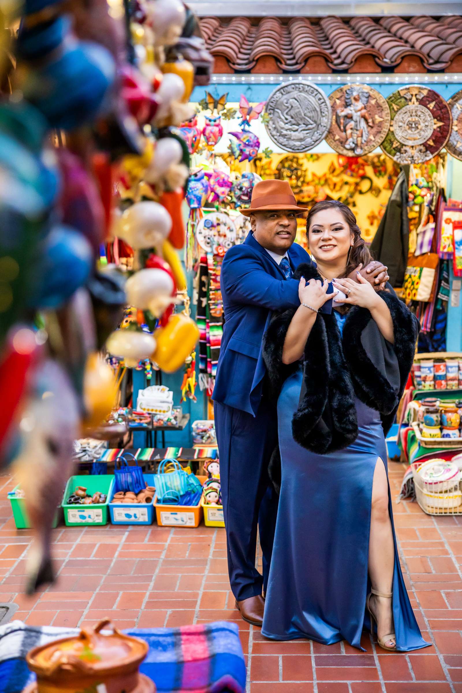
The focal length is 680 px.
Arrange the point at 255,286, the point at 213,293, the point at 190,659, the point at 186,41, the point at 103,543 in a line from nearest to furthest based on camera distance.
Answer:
the point at 186,41 → the point at 190,659 → the point at 255,286 → the point at 103,543 → the point at 213,293

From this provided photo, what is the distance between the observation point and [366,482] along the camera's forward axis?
3.15 m

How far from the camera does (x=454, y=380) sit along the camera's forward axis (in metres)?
5.65

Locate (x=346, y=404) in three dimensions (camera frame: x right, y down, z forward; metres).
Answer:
(0.52, 0.26, 3.04)

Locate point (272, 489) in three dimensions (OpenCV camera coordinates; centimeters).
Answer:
(21, 74, 355)

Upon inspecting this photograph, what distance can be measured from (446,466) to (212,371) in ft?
6.32

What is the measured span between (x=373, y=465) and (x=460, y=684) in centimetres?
98

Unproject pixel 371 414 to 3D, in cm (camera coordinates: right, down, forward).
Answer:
(66, 32, 320)

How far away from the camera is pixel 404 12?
23.7 ft

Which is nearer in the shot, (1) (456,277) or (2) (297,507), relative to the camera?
(2) (297,507)

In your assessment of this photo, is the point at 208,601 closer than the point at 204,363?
Yes

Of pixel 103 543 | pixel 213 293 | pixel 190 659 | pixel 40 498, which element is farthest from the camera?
pixel 213 293

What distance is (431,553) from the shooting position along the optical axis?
4.24 metres

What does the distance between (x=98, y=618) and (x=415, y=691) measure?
1576mm

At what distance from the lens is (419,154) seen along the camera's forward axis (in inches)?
192

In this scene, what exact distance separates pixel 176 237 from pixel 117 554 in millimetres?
3344

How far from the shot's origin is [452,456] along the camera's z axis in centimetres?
523

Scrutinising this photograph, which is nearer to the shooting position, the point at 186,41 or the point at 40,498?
the point at 40,498

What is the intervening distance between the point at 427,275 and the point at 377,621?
3.66m

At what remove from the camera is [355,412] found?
10.1ft

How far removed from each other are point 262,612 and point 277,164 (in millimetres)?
4970

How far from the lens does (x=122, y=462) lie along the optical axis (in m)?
5.21

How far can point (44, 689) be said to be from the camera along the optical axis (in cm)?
143
